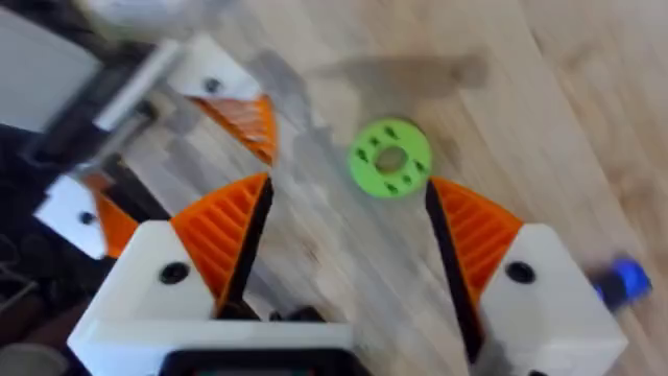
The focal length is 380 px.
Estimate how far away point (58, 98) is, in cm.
22.4
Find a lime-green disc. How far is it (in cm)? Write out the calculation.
Location: (390, 136)
Edges: (348, 158), (431, 158)
Span in the image = 431 - 348 = 83 px
Actual span ~ 9.1 cm
Distance = focal length * actual span / span in the image = 380 * 9.1 / 83 = 41.7 cm
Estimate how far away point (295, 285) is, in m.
0.489
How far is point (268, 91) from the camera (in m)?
0.421
